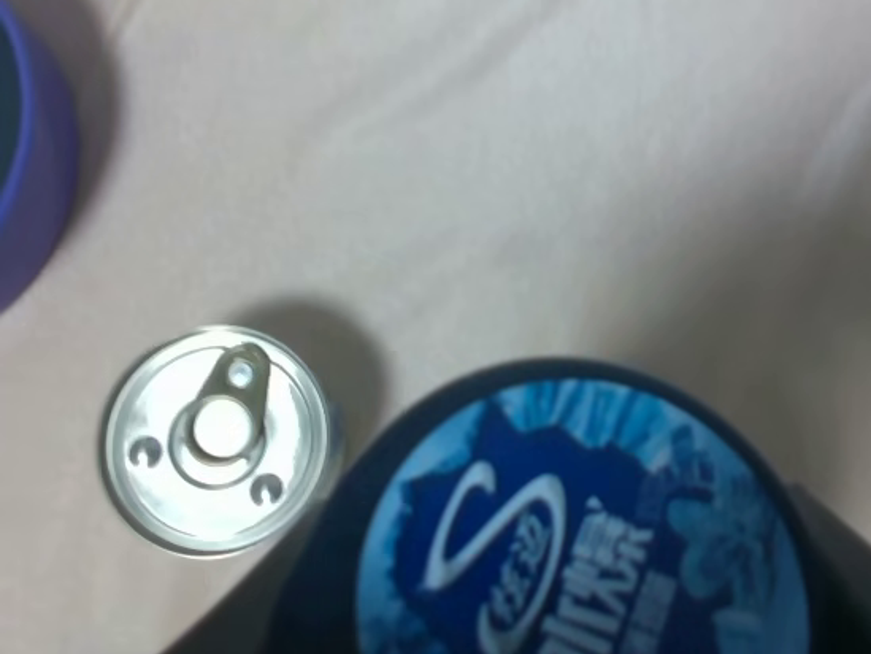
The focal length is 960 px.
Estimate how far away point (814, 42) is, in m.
0.334
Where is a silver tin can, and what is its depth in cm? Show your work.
Pixel: (224, 448)
Opposite edges: (109, 494), (321, 389)
Size in the image = √((321 - 109)² + (494 - 389)²) = 237 px
True size ≈ 6.7 cm
Depth = focal length × true size / size in the image = 960 × 6.7 / 237 = 27.1 cm
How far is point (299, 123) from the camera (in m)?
0.335
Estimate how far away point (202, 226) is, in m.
0.330
